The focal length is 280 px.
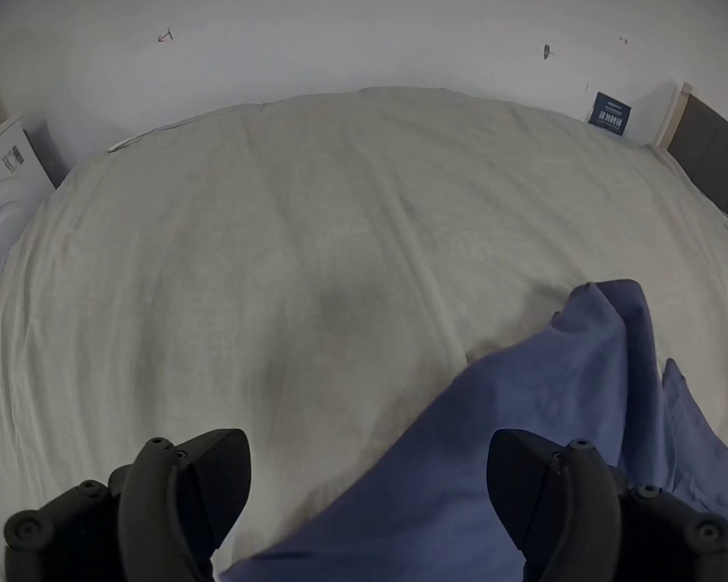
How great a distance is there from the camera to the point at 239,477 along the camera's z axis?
0.269 feet

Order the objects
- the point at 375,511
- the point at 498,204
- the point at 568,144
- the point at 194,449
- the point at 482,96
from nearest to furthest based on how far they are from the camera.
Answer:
the point at 194,449, the point at 375,511, the point at 498,204, the point at 568,144, the point at 482,96

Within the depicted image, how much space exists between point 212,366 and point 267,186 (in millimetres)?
202

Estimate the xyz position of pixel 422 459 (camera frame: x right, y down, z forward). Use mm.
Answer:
(29, 83, 119)

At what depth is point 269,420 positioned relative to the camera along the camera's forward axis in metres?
0.142

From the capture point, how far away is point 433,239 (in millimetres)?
221

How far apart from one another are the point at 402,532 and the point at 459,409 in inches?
2.73

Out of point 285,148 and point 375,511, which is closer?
point 375,511

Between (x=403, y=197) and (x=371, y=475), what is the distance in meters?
0.229

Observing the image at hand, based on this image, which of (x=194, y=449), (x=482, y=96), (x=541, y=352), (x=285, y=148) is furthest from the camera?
(x=482, y=96)

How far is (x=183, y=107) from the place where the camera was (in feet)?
1.844

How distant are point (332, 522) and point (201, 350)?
135mm

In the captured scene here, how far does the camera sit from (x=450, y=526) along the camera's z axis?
0.326 ft

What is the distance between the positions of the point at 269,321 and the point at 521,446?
6.31 inches

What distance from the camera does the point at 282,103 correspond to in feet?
1.612

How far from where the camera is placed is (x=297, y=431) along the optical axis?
139mm

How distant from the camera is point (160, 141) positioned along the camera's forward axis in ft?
1.448

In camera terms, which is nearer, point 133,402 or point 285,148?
point 133,402

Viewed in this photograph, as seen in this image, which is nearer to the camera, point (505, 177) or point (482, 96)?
point (505, 177)

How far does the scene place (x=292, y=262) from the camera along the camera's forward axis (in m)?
0.210

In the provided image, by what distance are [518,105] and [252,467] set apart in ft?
2.660

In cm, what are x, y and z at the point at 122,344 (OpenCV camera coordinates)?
(-19.6, 4.1, 16.8)

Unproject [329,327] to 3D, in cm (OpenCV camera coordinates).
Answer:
(-2.2, 2.3, 17.6)
